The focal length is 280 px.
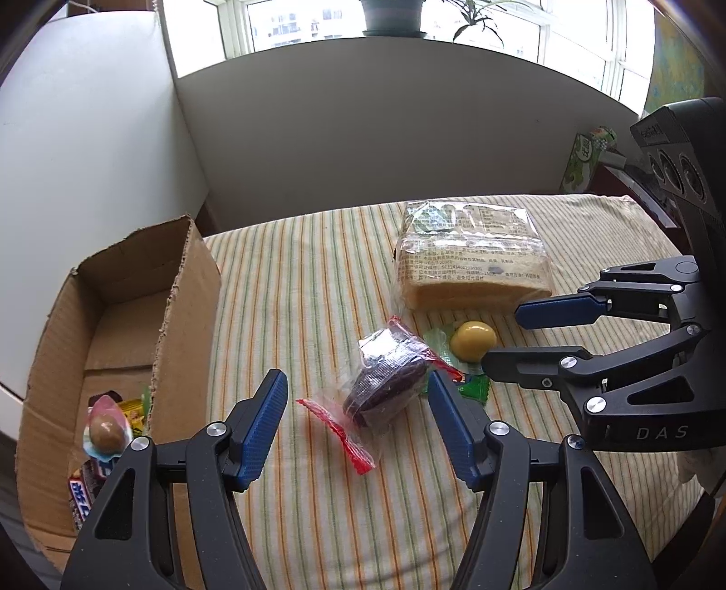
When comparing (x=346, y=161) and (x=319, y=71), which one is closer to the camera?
(x=319, y=71)

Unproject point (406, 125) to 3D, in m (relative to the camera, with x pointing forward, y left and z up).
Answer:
(0.559, -0.113, 0.414)

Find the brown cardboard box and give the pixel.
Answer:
[54, 317]

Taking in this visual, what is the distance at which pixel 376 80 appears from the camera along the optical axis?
1.522 ft

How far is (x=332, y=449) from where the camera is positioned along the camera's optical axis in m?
0.134

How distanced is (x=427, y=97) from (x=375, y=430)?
670 millimetres

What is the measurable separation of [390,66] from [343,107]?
0.473ft

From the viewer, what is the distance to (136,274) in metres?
0.192

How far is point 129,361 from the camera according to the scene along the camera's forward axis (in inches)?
6.44

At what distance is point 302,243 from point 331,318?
82 millimetres

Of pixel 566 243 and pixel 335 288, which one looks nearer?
pixel 335 288

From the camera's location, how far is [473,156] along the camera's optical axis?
64.0cm

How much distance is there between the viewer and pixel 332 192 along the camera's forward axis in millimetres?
677

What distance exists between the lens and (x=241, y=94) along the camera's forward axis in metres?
0.435

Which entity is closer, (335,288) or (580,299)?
(580,299)

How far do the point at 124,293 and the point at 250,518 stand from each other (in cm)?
22.9

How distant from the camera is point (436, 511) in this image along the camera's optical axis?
107 mm

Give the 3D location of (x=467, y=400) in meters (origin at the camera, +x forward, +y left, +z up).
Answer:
(0.089, -0.039, -0.035)

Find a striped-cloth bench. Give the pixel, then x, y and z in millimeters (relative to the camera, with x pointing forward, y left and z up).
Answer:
(317,272), at (211, 31, 22)
